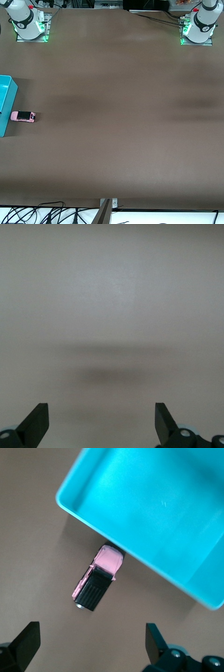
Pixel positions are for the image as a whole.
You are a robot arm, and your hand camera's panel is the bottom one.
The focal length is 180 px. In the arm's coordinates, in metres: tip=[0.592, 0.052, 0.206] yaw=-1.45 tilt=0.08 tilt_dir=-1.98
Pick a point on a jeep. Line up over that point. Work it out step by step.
Jeep: pixel (96, 579)
Spot straight below the gripper: (93, 578)
Gap right in the image ≈ 0.007 m
Gap up in the image ≈ -0.003 m
Image right, in the arm's axes = (cos(yaw), sin(yaw)) = (cos(-1.45), sin(-1.45)) = (0.121, -0.993)
Image up, in the arm's axes = (-sin(yaw), cos(yaw)) = (0.993, 0.121)
Move = gap right * image right + gap up * image up = 0.007 * (0.121, -0.993) + (-0.003) * (0.993, 0.121) = (-0.002, -0.007) m
Target = tip + move = (0.592, 0.052) + (-0.002, -0.007) = (0.590, 0.045) m
Distance to move = sqrt((-0.002)^2 + (-0.007)^2) = 0.007 m
Lined up before moving (within 0.02 m)? 0.007 < 0.02, so yes
